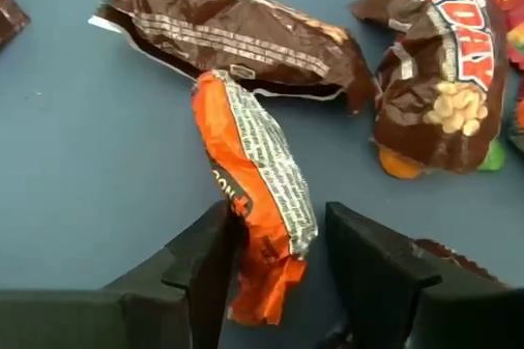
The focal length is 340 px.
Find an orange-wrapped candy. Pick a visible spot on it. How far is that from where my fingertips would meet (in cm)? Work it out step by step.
Where the fingertips would meet: pixel (275, 224), depth ~ 11.0 cm
Orange-wrapped candy: pixel (258, 183), depth ~ 8.7 cm
Forward = object depth - fingertip depth = 8.7 - 11.0 = -2.3 cm
Right of the fingertips ~ -0.7 cm
Down from the fingertips ~ -1.4 cm
Straight-line distance = sqrt(forward**2 + right**2 + down**2) = sqrt((-2.3)**2 + (-0.7)**2 + (-1.4)**2) = 2.8 cm
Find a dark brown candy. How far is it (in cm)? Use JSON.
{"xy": [232, 38], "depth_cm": 10.4}
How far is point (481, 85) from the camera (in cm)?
9.4
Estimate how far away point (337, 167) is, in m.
0.12
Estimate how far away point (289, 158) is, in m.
0.09
